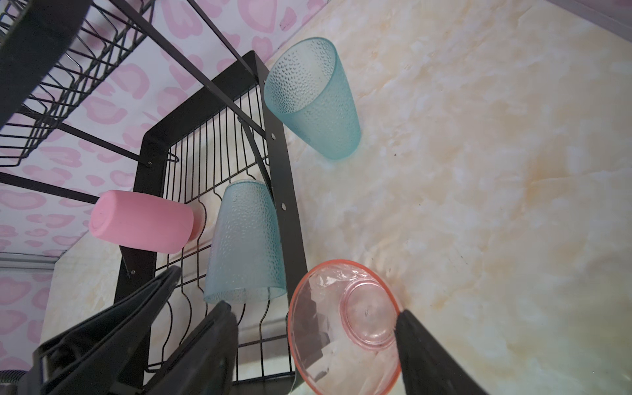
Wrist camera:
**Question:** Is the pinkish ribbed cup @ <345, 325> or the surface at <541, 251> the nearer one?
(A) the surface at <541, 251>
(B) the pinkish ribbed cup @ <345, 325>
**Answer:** A

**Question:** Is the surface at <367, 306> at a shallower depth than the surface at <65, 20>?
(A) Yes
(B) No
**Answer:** B

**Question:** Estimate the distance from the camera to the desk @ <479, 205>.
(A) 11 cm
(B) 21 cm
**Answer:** B

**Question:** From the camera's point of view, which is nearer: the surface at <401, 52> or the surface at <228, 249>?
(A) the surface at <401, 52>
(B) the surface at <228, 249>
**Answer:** B

